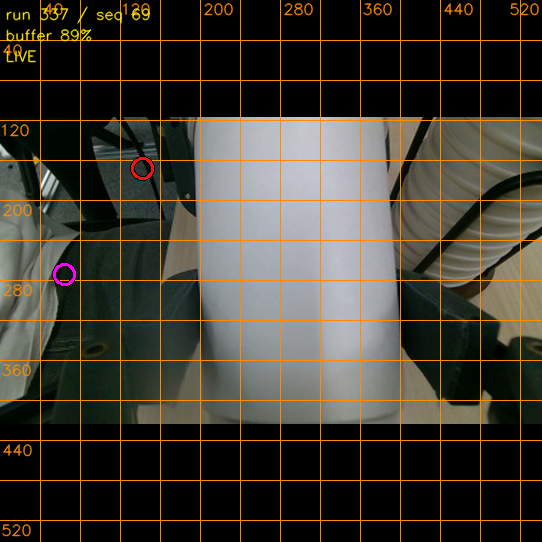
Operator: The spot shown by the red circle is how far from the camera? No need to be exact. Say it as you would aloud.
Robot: Fifty-one inches
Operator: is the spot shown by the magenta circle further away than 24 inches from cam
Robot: No
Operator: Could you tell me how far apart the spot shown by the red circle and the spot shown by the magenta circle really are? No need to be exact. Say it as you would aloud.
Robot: Forty-six inches
